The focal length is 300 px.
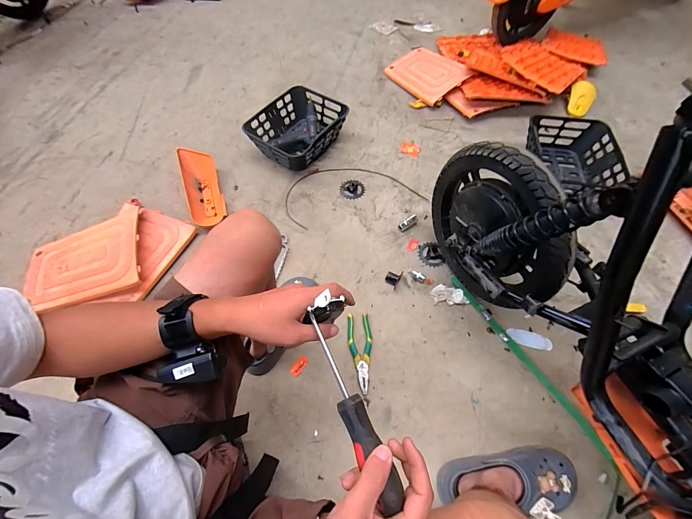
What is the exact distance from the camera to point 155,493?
0.307 m

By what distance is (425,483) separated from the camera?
0.891 feet

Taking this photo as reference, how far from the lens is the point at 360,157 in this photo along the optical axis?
1131mm

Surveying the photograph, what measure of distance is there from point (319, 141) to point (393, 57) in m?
0.830

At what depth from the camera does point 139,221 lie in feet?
3.102

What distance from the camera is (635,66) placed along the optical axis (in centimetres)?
140.9

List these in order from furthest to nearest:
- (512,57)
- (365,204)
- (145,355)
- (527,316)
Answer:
(512,57) → (365,204) → (527,316) → (145,355)

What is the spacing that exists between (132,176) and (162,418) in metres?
1.043

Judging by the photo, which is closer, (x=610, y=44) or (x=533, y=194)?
(x=533, y=194)

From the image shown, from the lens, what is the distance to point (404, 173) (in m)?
1.097

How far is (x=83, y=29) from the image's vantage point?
1602 mm

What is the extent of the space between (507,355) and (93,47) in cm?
227.7

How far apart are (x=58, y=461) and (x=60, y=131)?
148.1 cm

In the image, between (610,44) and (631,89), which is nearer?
(631,89)

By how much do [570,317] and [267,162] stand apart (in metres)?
1.008

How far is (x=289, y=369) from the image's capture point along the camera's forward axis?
76.2 cm

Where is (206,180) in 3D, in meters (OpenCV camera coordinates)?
(-0.489, -0.277, 1.053)

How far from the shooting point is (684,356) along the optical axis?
19.03 inches

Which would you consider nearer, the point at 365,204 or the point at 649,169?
the point at 649,169

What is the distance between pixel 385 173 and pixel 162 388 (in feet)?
3.097

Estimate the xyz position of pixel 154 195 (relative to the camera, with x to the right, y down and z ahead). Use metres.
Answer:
(-0.664, -0.221, 1.043)

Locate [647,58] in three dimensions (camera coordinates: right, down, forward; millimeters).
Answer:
(1420, -947, 1445)

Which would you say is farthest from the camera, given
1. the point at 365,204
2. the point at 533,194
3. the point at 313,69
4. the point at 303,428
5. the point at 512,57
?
the point at 313,69
